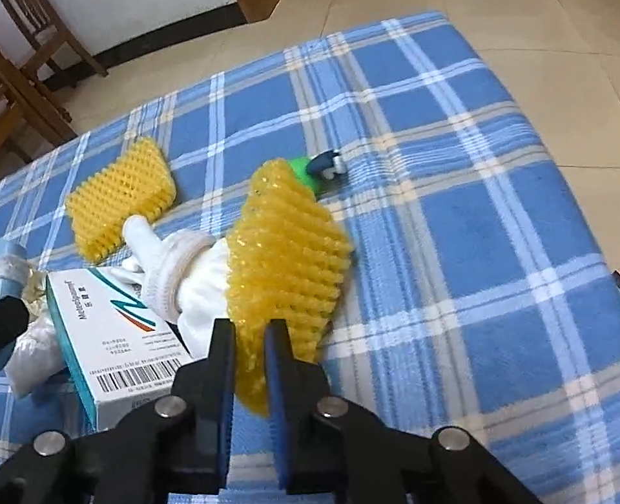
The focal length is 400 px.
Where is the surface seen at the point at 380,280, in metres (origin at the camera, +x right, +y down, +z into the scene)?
(0.030, 0.012, 0.168)

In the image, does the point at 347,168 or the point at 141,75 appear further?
the point at 141,75

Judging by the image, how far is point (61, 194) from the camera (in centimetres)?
29.6

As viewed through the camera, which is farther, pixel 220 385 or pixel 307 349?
pixel 307 349

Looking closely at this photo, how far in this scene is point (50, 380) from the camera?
0.626 ft

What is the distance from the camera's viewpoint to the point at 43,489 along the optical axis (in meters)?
0.048

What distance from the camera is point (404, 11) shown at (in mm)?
1283

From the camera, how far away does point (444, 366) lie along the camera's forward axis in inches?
5.56

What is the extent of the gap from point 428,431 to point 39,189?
382 millimetres

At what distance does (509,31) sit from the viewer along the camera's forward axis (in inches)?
41.79

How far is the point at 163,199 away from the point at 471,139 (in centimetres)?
18.2

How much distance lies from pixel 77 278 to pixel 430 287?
0.167 metres

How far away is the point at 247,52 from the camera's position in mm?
1450

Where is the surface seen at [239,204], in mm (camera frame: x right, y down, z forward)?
(-39, -27, 219)

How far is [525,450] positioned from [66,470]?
13.8cm

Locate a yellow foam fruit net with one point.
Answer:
(285, 260)

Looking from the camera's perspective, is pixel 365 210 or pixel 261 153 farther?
pixel 261 153

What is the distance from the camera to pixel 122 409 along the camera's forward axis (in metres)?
0.130
